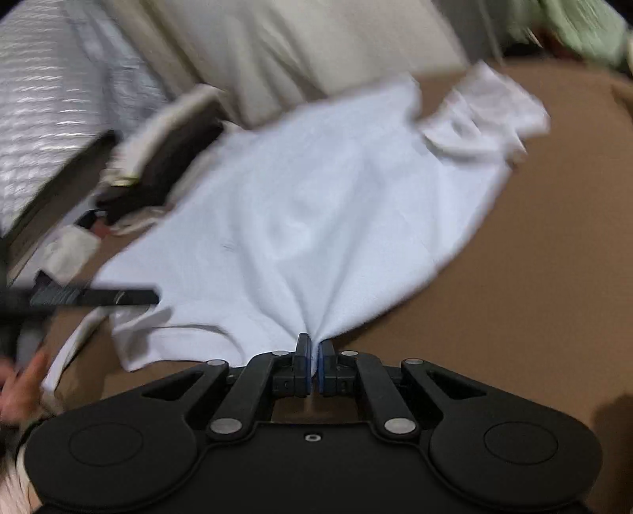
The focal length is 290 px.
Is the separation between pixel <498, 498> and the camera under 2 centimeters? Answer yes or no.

No

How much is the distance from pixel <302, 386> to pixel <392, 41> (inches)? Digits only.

38

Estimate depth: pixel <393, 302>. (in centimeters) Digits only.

16

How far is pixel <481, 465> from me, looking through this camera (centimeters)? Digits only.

4

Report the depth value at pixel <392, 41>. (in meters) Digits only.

0.65

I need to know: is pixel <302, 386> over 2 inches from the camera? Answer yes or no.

Yes

